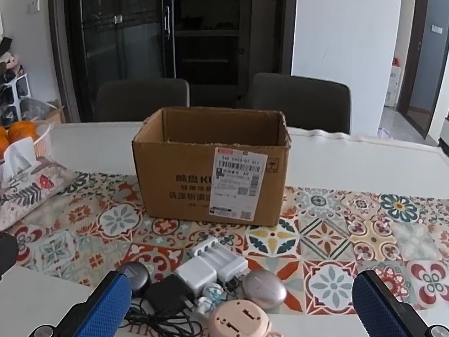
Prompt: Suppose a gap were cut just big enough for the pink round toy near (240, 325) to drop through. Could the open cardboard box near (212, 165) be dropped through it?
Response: no

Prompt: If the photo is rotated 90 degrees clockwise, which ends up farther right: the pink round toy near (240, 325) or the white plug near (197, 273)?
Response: the white plug

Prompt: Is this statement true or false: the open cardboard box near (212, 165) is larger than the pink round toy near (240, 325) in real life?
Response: true

